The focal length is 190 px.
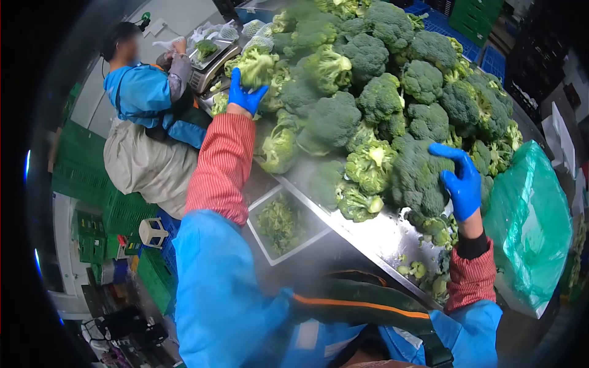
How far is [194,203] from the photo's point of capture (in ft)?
0.88

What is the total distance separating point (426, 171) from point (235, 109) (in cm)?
38.4

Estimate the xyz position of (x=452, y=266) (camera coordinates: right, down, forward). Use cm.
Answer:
(26.1, 16.0, 26.2)

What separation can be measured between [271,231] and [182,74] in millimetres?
1031

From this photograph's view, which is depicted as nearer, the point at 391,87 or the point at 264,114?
the point at 391,87

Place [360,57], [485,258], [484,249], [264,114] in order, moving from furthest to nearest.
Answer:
[264,114] > [360,57] > [484,249] > [485,258]

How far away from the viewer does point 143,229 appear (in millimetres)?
1070

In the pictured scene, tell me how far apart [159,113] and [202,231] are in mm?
750

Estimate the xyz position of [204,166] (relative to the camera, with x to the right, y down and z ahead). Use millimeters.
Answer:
(-197, -29, 292)

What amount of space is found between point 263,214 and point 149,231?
42.39 inches

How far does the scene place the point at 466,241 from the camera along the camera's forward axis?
24.0 centimetres

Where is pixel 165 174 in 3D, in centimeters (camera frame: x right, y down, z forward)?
(-90.5, -5.2, 87.2)

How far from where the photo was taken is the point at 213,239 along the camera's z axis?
0.745 feet

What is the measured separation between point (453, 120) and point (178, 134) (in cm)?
116.2

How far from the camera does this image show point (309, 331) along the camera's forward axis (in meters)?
0.17

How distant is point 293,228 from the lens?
1192 mm

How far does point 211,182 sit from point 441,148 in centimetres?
38.7

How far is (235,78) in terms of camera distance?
1.114 feet

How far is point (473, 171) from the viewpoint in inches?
8.69

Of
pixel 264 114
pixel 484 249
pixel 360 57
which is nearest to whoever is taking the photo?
pixel 484 249

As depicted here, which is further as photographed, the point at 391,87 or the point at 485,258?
the point at 391,87

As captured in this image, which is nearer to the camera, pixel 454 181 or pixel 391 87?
pixel 454 181

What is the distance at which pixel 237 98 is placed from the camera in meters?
0.34
